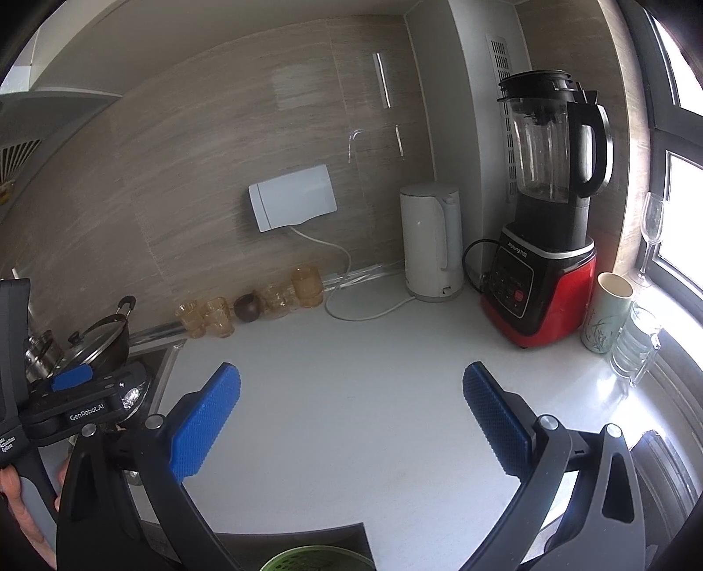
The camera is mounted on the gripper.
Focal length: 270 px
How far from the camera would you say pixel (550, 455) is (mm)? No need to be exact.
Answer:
50 millimeters
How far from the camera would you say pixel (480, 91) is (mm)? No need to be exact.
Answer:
379 millimeters
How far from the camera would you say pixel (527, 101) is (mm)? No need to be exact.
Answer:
287 millimeters
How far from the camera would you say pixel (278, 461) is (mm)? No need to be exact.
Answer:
346 millimeters
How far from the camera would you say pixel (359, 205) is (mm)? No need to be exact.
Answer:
656 millimeters
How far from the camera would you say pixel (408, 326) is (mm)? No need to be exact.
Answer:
560 millimeters
